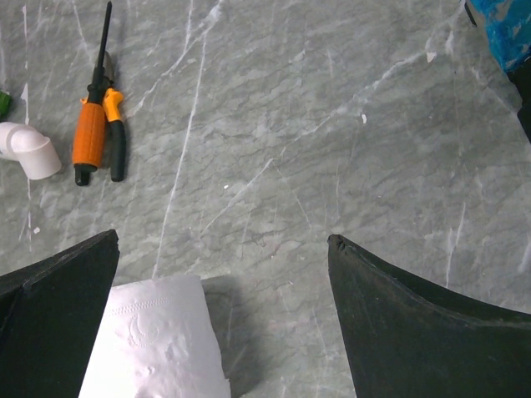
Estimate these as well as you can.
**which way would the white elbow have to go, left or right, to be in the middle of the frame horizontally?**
Right.

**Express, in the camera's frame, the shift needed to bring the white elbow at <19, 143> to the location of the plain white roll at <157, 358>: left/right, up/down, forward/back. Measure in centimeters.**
Right 15.7 centimetres; down 14.2 centimetres; back 13.1 centimetres.

